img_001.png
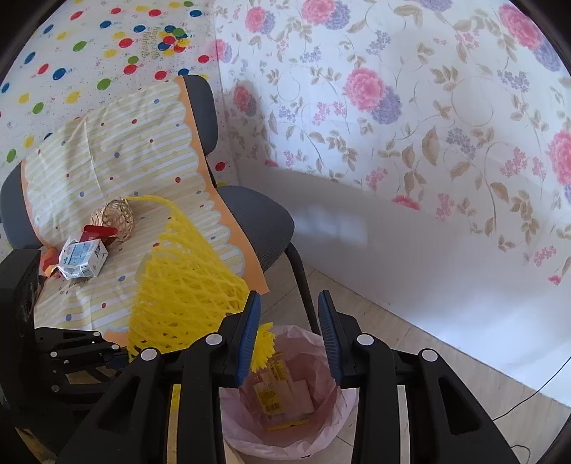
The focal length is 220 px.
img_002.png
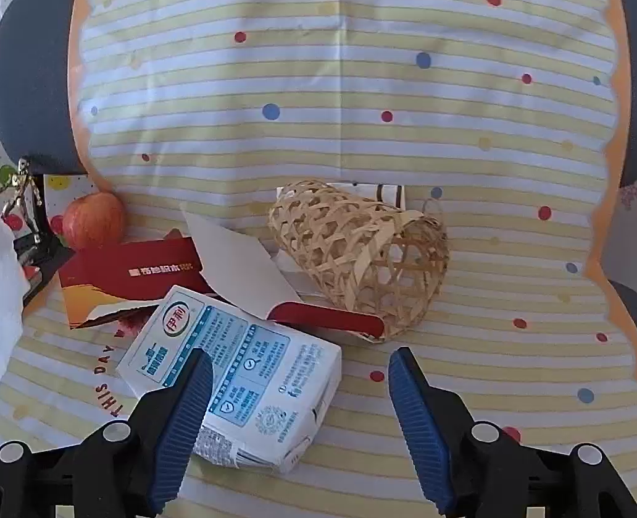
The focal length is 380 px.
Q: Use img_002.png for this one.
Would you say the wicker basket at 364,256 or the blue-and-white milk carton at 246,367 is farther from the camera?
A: wicker basket
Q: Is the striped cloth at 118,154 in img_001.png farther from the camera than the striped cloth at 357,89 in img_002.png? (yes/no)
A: yes
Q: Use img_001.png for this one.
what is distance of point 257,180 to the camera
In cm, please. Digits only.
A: 88.4
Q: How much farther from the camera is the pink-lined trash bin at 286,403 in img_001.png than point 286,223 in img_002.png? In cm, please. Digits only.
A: 14.9
